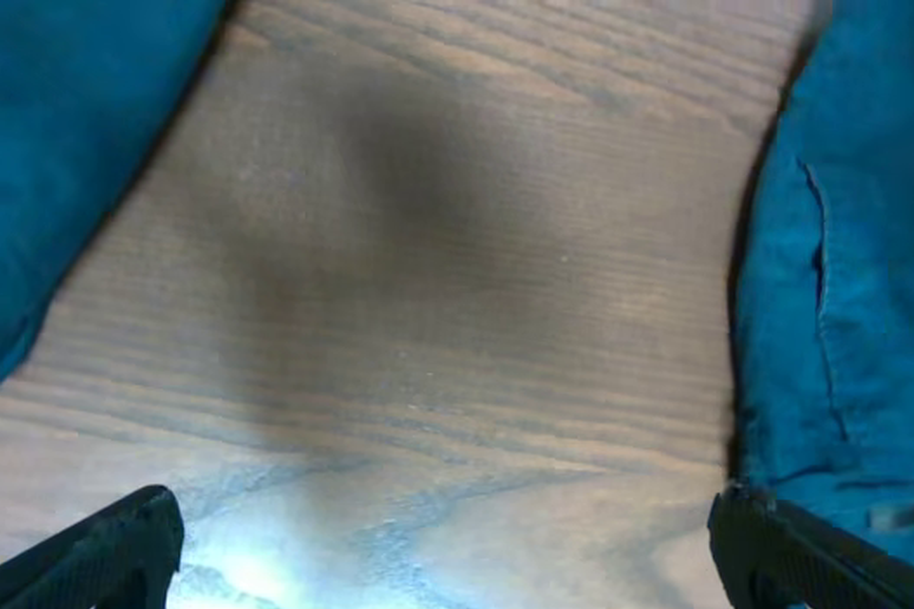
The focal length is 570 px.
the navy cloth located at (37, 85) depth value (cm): 20
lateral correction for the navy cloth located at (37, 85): left
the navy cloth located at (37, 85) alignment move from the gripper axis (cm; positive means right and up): (-14, 6)
